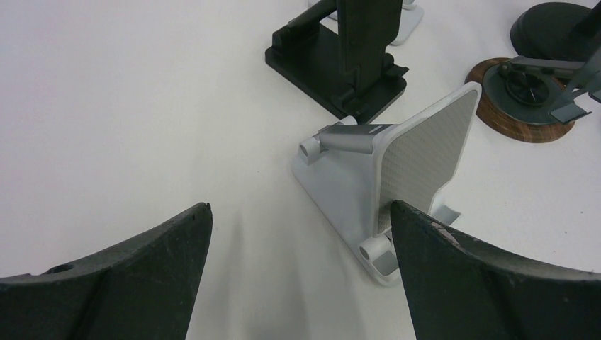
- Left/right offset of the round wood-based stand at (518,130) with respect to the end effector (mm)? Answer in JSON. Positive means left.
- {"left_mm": -174}
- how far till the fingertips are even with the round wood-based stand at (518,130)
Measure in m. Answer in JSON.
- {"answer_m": 0.098}
